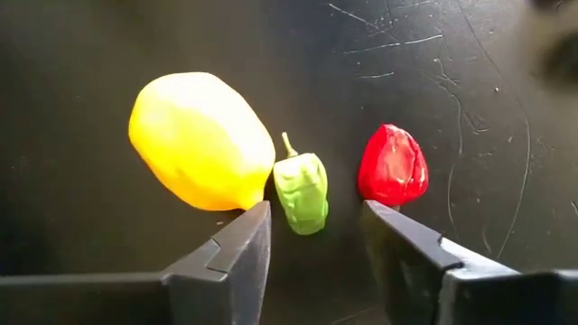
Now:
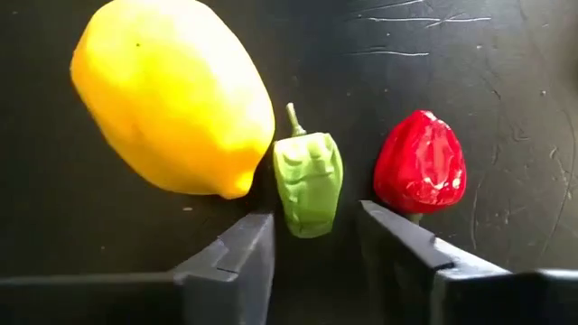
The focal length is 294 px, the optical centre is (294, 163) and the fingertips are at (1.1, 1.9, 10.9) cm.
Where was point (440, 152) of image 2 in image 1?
[403, 155]
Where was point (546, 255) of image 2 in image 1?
[516, 226]
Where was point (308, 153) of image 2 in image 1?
[299, 170]
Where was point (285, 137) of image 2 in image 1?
[282, 159]
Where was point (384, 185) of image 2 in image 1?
[365, 186]
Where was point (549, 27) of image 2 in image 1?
[494, 33]
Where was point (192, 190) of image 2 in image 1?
[221, 207]
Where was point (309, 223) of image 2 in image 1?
[305, 222]
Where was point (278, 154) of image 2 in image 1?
[276, 173]
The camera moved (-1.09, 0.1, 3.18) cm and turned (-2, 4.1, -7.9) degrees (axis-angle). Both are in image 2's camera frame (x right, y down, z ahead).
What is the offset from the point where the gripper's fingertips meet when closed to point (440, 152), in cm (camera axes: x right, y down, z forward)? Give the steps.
Same point in image 1: (403, 155)
Lens distortion: small
Without the rotation = (403, 155) rotated by (2, -4.1, 7.9) degrees = (381, 158)
Parallax in x = 381 - 440 = -59 px
Pixels from centre = 381 - 294 = 87 px
Depth = (focal length * move right - pixels from centre * move ahead) / parallax = (294 * (-1.09) - 87 * 3.18) / (-59) = (-320.46 - 276.66) / (-59) = -597.12 / (-59) = 10.1 cm
Right of the camera = (x - centre x) * depth / focal length = (440 - 294) * 10.1 / 294 = 5.0 cm
Down from the camera = (y - centre y) * depth / focal length = (152 - 163) * 10.1 / 294 = -0.4 cm
Offset = (right, down, depth) - fingertips = (5.0, -0.4, 10.1) - (1.1, 1.9, 10.9) = (3.9, -2.3, -0.8) cm
If I closed now, would that point be between the fingertips? no
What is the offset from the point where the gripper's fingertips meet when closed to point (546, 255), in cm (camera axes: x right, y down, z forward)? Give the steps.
Same point in image 1: (516, 226)
Lens distortion: small
Without the rotation = (516, 226) rotated by (2, -4.1, 7.9) degrees = (474, 239)
Parallax in x = 474 - 546 = -72 px
Pixels from centre = 474 - 294 = 180 px
Depth = (focal length * move right - pixels from centre * move ahead) / parallax = (294 * (-1.09) - 180 * 3.18) / (-72) = (-320.46 - 572.4) / (-72) = -892.86 / (-72) = 12.4 cm
Right of the camera: about 10.8 cm
Down from the camera: about 3.9 cm
Offset = (right, down, depth) - fingertips = (10.8, 3.9, 12.4) - (1.1, 1.9, 10.9) = (9.7, 2.0, 1.5) cm
If I closed now, would that point be between the fingertips? no
